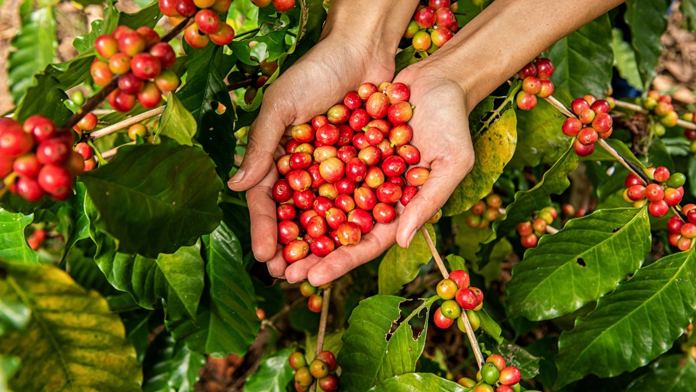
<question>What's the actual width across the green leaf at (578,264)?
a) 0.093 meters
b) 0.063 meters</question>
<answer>b</answer>
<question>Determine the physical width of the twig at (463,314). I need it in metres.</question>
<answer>0.006 meters</answer>
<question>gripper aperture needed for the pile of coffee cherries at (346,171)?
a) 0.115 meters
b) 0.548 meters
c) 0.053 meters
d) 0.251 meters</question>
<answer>a</answer>
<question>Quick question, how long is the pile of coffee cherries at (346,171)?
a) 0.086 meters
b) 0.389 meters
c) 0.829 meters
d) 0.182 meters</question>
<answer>d</answer>
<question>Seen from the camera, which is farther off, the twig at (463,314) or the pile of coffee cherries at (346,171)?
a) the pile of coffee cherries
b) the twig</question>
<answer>a</answer>
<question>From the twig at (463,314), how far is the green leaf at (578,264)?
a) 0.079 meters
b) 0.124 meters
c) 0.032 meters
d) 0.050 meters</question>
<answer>b</answer>
